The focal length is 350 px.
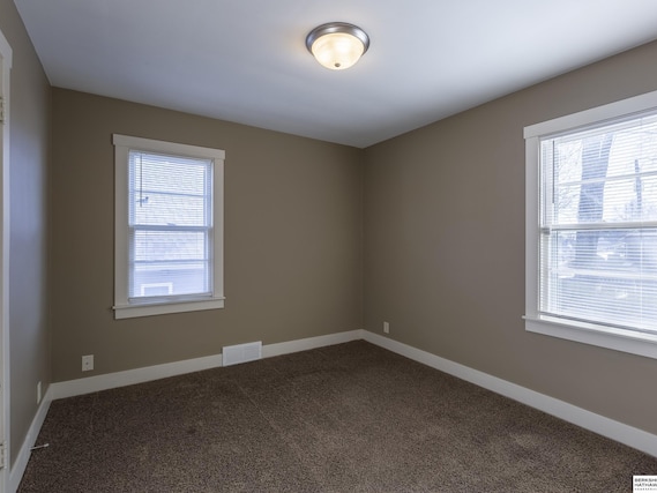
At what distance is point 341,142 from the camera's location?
4495mm

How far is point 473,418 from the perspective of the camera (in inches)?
104

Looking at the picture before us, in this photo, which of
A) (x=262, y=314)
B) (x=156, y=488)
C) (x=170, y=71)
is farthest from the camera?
(x=262, y=314)

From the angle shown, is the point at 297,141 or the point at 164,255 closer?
the point at 164,255

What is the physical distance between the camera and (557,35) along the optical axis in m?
2.14

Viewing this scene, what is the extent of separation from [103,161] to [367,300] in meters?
3.31

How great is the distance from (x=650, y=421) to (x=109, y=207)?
436 centimetres

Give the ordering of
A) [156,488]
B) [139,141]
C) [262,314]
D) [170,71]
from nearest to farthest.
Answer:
[156,488] → [170,71] → [139,141] → [262,314]

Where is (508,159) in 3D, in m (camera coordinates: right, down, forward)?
(1.55, -0.74, 2.99)

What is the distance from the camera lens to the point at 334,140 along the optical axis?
4.40 metres

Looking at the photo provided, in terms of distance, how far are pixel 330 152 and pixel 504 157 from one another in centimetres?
212

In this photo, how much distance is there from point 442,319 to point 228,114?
9.96 ft

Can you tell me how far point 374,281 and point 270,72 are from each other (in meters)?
2.80

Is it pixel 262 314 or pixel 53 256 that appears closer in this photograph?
pixel 53 256

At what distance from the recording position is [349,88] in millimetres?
2931

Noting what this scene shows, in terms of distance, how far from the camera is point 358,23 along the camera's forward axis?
2069 millimetres

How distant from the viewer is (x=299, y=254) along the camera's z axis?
4240 mm

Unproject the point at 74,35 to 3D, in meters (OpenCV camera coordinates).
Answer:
(-1.61, -1.34, 2.22)

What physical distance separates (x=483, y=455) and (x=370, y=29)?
108 inches

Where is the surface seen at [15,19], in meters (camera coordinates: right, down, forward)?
(-1.75, -1.27, 1.96)

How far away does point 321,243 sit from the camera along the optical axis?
14.5ft

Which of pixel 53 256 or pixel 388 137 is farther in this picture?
pixel 388 137

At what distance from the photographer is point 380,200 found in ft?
14.6
